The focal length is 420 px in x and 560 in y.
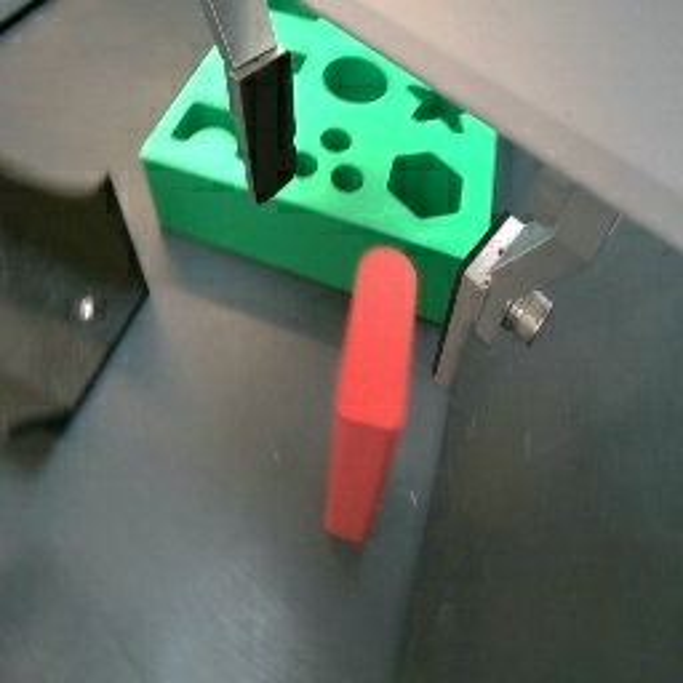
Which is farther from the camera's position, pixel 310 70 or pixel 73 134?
pixel 73 134

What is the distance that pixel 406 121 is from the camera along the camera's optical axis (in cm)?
30.3

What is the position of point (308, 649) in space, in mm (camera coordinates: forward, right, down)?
(197, -12, 110)

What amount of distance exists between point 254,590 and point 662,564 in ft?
0.55

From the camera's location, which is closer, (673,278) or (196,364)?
(673,278)

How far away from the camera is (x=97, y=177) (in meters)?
0.33

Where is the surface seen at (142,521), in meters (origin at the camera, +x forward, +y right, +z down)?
(0.218, -0.101, 0.071)

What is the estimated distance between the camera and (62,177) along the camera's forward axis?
331 millimetres

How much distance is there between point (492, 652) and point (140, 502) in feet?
0.59

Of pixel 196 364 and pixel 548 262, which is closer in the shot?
pixel 548 262

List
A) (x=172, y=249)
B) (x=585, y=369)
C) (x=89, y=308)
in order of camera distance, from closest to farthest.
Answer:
(x=585, y=369), (x=89, y=308), (x=172, y=249)

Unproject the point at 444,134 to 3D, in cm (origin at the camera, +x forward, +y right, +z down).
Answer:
(29.9, 8.0, -11.2)

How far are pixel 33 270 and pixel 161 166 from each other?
10.3 cm

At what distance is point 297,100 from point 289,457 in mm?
197

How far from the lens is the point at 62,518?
0.22m

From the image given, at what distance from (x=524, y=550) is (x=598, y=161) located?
0.15 m

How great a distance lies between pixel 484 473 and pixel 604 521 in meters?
0.06

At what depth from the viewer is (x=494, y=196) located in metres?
0.32

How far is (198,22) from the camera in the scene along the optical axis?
0.45 m

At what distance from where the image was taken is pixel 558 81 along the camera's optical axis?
6.3 centimetres

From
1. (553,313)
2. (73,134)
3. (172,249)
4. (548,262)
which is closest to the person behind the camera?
(548,262)

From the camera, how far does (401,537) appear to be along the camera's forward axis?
0.22 metres

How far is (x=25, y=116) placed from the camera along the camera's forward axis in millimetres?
363
